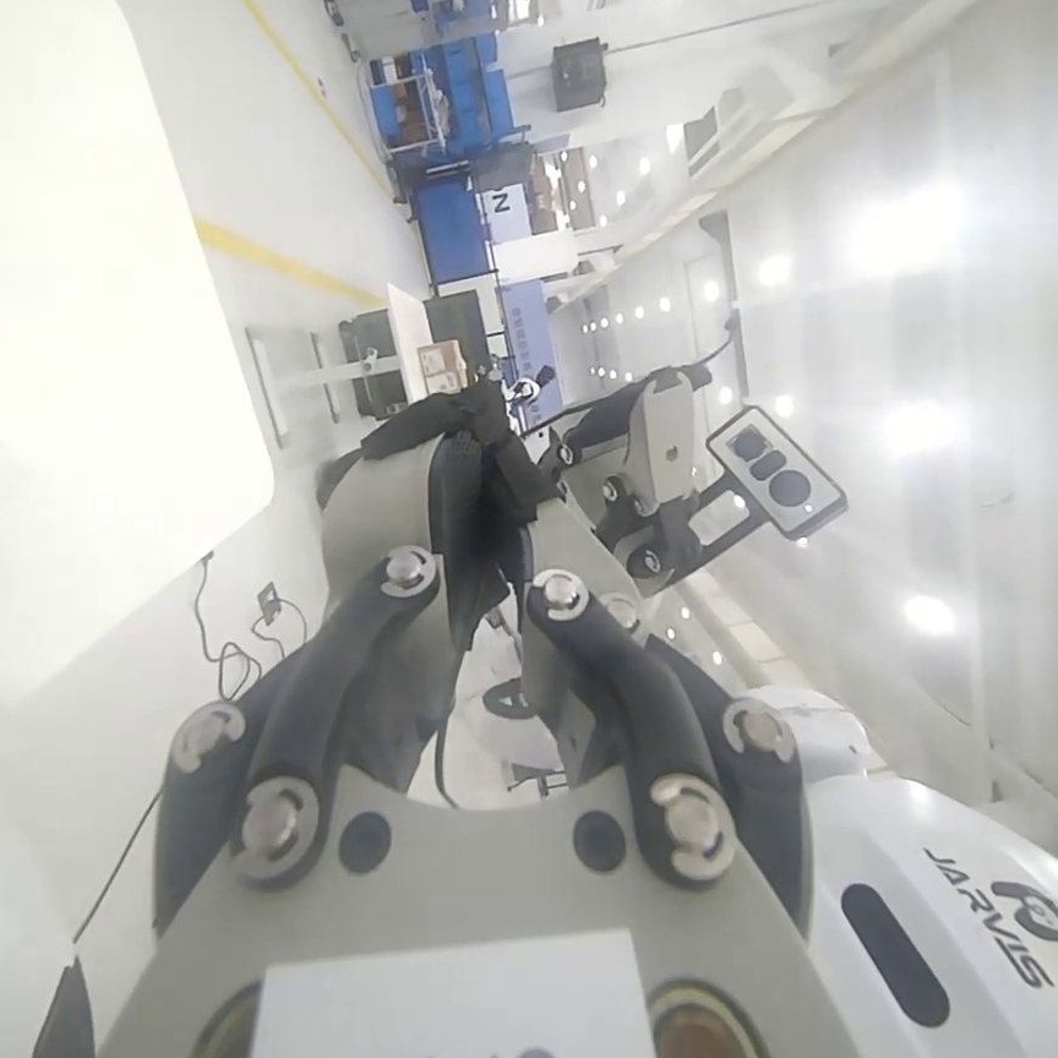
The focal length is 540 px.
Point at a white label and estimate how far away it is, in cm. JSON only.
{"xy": [545, 1020], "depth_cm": 4.8}
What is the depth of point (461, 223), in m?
6.098
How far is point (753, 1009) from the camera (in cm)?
4.9
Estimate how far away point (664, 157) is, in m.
6.559
